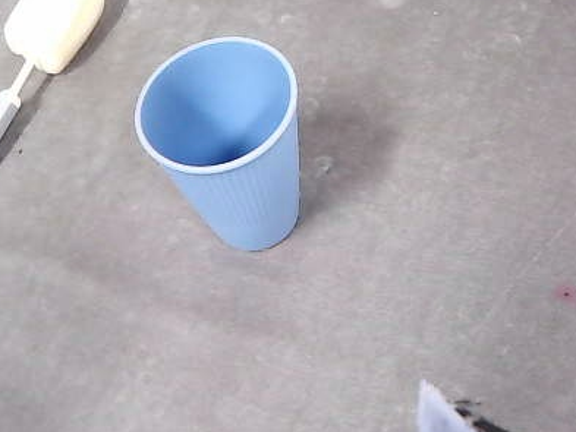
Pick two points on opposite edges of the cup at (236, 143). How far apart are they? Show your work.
Real span ≈ 7.5 cm
Edge pixels: (143, 145), (297, 142)
Span in the image = √((297 − 143)² + (145 − 142)²) = 154 px
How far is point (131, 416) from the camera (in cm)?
38.3
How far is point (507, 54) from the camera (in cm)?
41.7
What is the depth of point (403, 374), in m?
0.352
